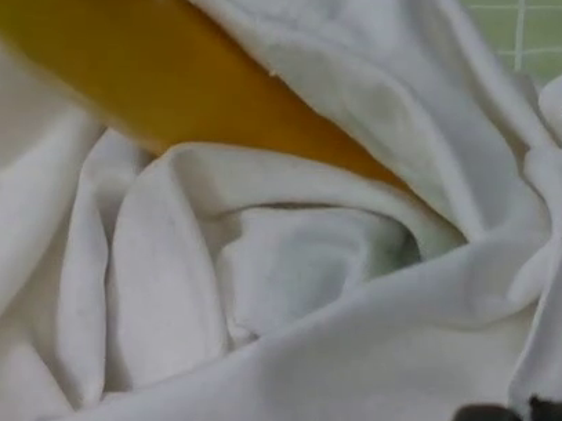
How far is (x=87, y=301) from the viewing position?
0.345 metres

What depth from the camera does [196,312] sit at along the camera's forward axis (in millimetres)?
322

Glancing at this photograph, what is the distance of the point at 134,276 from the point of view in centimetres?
33.9

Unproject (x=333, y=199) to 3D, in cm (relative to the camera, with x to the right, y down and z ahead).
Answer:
(1.4, -0.3, 34.0)

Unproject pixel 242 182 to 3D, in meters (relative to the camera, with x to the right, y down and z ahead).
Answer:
(-0.010, -0.007, 0.341)

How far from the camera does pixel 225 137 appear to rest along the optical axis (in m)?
0.339

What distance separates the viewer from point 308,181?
1.114 ft

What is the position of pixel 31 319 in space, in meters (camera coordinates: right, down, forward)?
(-0.067, 0.029, 0.354)

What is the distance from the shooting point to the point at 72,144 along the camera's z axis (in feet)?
1.183

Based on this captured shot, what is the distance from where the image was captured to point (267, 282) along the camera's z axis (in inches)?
12.47

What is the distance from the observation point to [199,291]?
32.3 centimetres

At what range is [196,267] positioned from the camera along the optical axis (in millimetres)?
326
